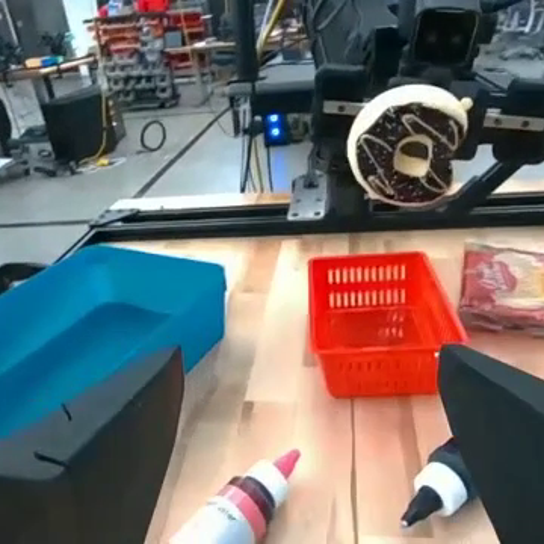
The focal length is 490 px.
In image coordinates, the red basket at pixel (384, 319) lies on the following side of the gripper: right.
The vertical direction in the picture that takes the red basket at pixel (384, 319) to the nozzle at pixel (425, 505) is down.
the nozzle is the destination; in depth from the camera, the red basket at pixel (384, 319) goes closer
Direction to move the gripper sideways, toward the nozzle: right.
